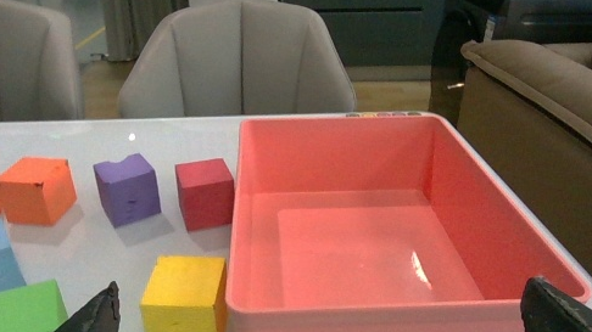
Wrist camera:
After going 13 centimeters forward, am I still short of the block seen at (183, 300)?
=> yes
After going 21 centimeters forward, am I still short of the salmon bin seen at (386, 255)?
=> yes
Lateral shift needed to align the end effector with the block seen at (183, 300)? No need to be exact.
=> Should be 7 centimeters to the left.
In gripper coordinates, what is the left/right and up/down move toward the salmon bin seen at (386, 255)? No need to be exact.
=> Move 13 centimeters to the right and 26 centimeters down.
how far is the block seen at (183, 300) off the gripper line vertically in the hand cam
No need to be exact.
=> Around 20 centimeters down, I think.
